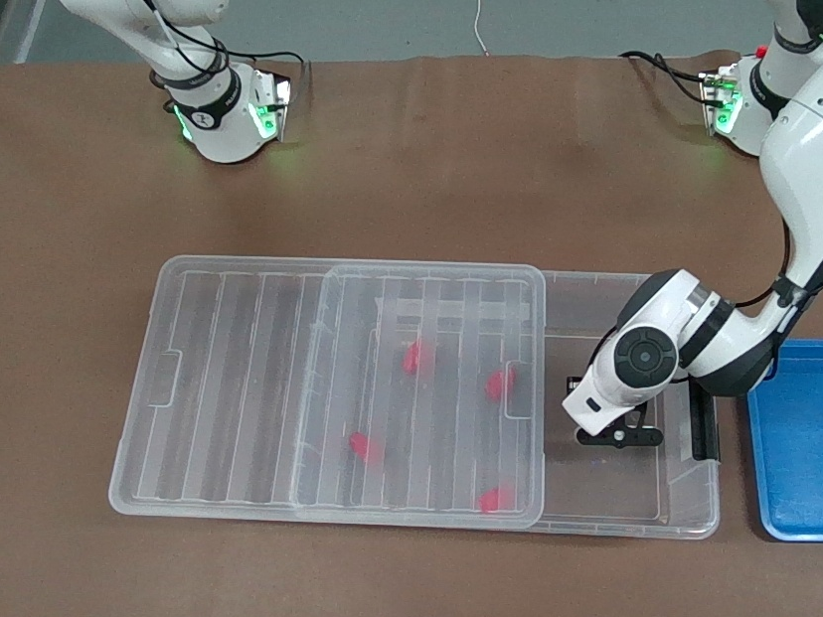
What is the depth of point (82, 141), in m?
1.329
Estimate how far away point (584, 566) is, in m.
1.021
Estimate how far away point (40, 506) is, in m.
1.068
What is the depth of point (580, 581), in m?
1.014
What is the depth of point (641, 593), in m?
1.005
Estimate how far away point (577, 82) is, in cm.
135.0
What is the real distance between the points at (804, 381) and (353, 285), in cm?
77.1
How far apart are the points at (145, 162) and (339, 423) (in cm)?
78.5
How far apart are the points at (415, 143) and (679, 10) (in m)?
1.750
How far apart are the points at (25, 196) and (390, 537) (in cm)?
99.4
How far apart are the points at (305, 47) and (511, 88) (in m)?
1.481
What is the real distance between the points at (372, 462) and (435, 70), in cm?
88.4
